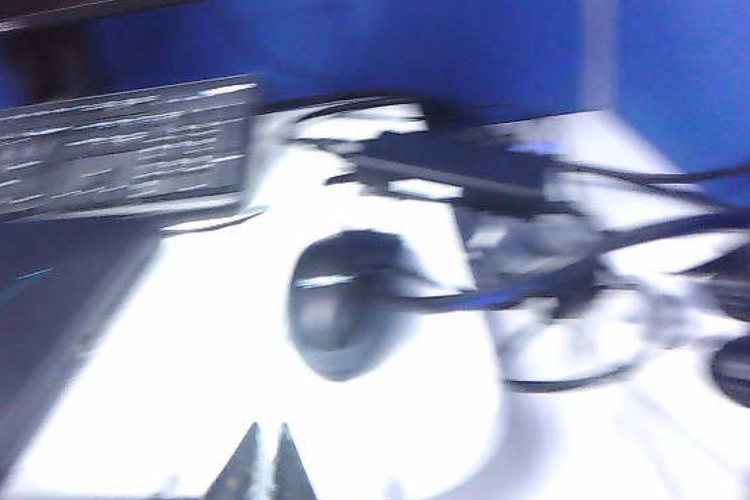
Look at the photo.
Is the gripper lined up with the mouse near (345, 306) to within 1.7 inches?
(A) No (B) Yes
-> (A)
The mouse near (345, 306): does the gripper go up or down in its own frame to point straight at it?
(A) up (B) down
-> (B)
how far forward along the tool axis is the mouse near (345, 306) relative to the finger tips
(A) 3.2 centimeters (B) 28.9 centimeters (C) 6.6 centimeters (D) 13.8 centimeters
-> (D)
